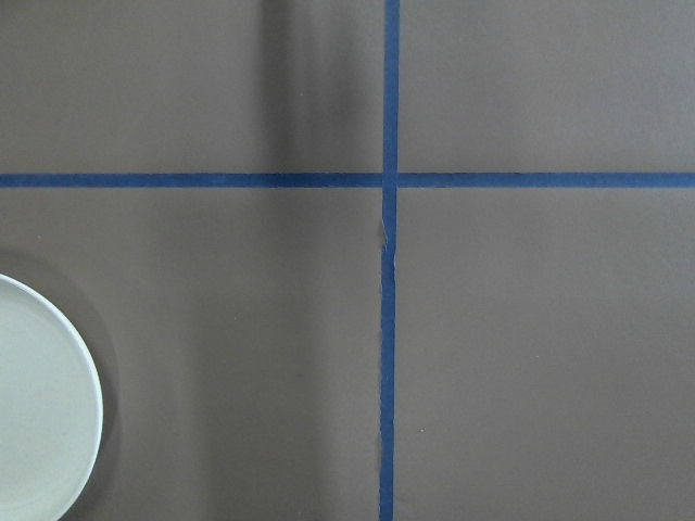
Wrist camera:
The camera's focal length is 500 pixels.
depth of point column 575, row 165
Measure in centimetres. 34.2 cm
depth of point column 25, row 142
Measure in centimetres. 36.3 cm
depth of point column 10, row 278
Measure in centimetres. 34.4 cm
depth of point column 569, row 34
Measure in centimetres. 33.8 cm
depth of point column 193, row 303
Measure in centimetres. 36.2 cm
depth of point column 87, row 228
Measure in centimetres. 36.4 cm
